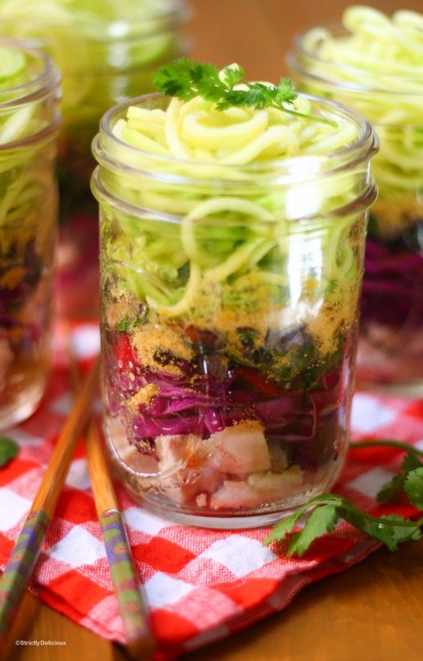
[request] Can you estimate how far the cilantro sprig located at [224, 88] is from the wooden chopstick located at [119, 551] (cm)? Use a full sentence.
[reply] The estimated distance from the cilantro sprig located at [224, 88] to the wooden chopstick located at [119, 551] is 13.8 centimeters.
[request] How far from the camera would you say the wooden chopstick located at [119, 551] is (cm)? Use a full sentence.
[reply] The depth at the wooden chopstick located at [119, 551] is 38.4 centimeters.
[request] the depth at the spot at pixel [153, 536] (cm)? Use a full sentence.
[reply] Measured from the camera, the spot at pixel [153, 536] is 40.6 centimeters away.
